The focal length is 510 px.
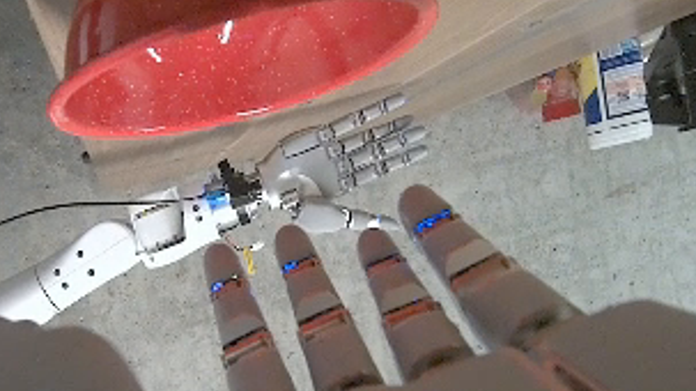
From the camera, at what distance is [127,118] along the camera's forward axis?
0.251 metres

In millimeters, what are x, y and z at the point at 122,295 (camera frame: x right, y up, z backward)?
(-459, -186, -955)

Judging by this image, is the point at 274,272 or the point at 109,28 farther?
the point at 274,272

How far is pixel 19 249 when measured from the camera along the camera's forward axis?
0.892 metres

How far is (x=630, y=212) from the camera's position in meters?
1.464

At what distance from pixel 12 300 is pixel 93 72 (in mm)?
512

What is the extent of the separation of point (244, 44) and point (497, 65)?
1.695ft

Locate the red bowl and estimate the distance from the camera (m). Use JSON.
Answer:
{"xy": [244, 14], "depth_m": 0.146}

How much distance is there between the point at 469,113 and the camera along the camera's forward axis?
1.303 m

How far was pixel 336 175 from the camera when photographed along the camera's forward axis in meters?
0.657

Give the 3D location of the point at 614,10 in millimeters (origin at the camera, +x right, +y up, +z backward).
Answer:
(247, 161, -603)

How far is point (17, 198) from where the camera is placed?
894mm

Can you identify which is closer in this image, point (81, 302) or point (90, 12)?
point (90, 12)

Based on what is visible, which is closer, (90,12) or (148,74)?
(90,12)

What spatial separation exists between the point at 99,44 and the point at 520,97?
1.296 meters

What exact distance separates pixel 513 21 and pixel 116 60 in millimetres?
448

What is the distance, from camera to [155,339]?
0.975 metres

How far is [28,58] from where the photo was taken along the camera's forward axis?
0.912 metres
